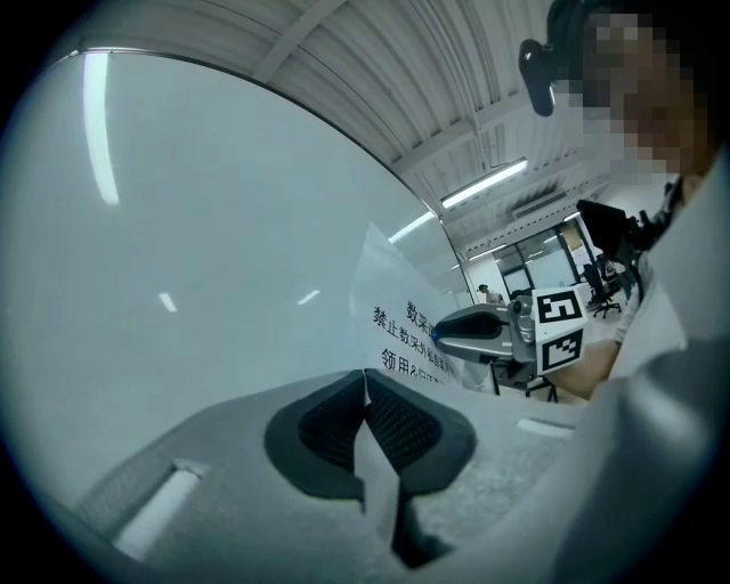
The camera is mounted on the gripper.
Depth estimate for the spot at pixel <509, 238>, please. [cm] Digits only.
422.4
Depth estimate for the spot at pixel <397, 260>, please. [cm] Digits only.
23.4
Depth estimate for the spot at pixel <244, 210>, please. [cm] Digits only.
9.3
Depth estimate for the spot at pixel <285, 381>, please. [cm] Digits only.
8.3
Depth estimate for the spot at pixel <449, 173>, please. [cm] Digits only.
188.2
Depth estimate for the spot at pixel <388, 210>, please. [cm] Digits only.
27.7
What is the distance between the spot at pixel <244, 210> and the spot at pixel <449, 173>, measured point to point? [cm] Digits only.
261.9
